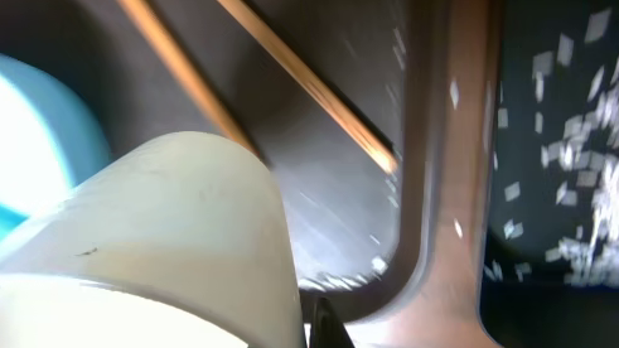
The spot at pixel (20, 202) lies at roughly 22.0 cm from the camera.
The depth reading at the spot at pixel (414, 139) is 18.2 cm.
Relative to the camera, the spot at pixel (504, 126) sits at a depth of 17.5 cm.
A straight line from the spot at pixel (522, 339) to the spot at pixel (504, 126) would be 10.9 cm long.
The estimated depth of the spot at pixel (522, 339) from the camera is 20.4 cm.
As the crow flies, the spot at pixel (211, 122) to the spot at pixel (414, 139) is 9.3 cm.
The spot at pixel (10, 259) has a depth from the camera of 6.6 cm.
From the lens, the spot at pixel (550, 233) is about 18.7 cm away.
